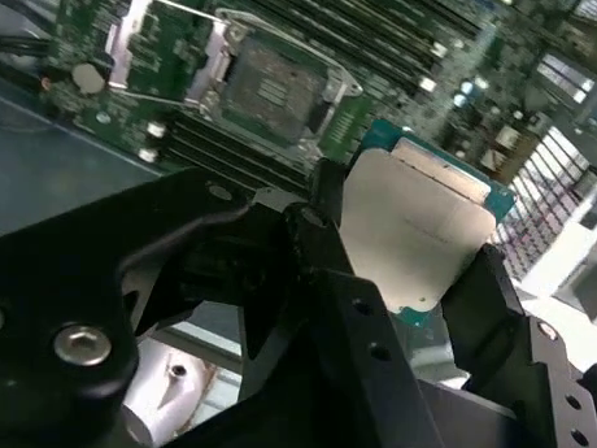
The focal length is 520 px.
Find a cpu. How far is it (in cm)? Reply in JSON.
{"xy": [417, 209], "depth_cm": 14.2}
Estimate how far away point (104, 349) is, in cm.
6.3
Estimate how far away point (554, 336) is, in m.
0.121
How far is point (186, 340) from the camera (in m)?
0.265
